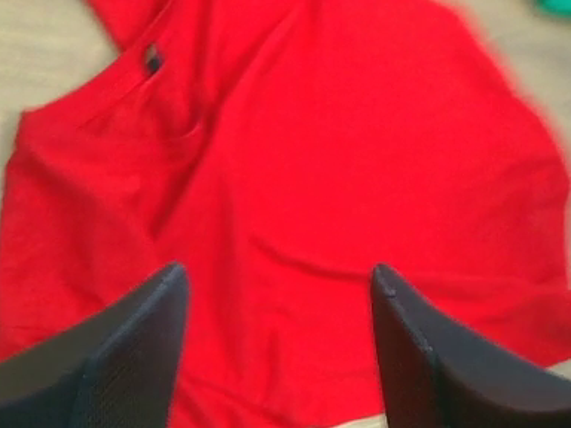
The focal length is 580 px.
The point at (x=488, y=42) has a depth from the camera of 646mm.
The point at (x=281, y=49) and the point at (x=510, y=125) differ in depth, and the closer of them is the point at (x=281, y=49).
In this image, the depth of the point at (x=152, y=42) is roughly 412mm.
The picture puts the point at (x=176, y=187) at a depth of 393mm.
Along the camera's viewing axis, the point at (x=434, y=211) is 532mm out.
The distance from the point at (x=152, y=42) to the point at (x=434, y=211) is 287mm.
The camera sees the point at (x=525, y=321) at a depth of 558mm.
